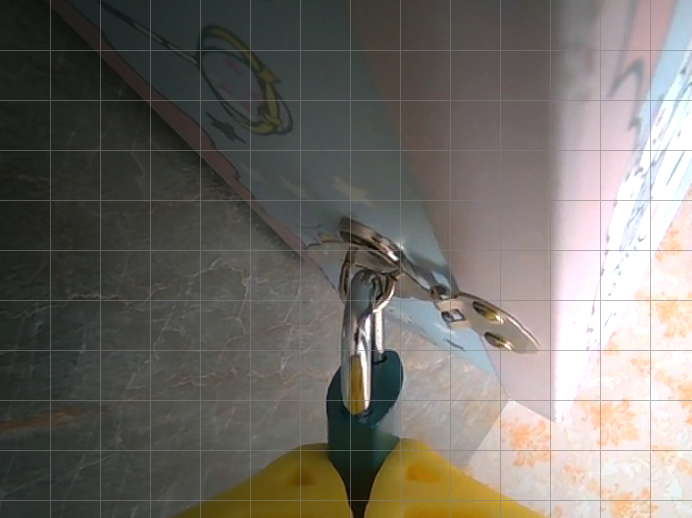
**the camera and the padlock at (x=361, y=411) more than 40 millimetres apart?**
Yes.

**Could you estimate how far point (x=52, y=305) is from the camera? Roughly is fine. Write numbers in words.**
One hundred fifteen millimetres.

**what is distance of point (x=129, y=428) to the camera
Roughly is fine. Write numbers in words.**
One hundred fifty-one millimetres.

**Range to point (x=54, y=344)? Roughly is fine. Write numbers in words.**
One hundred twenty millimetres.

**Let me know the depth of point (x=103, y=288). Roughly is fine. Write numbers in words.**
One hundred twenty-three millimetres.

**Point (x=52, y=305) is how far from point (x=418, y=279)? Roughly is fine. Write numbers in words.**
Seventy-five millimetres.

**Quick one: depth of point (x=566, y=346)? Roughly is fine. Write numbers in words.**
Ninety-one millimetres.

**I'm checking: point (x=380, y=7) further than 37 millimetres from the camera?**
Yes.

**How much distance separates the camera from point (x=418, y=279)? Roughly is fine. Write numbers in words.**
Ninety millimetres.

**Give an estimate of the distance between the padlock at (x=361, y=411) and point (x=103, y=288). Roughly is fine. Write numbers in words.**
Seventy millimetres.

